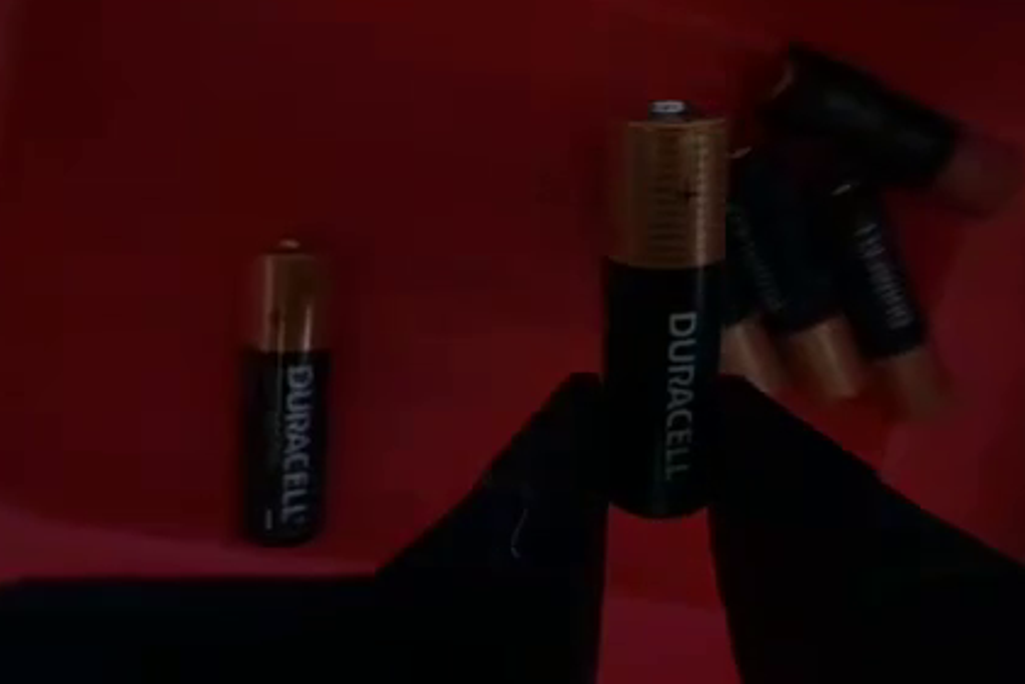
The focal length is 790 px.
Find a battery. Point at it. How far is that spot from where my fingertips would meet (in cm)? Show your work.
Where the fingertips would meet: pixel (652, 403), depth ≈ 10.9 cm
Battery: pixel (670, 344), depth ≈ 9.3 cm
Forward = object depth − fingertip depth = 9.3 − 10.9 = -1.6 cm
Right of the fingertips ≈ 0.1 cm
Down from the fingertips ≈ -1.0 cm
Distance = √(forward² + right² + down²) = √((-1.6)² + 0.1² + (-1.0)²) = 1.9 cm
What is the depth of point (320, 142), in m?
0.129
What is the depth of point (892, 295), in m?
0.141
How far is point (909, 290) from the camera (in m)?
0.142
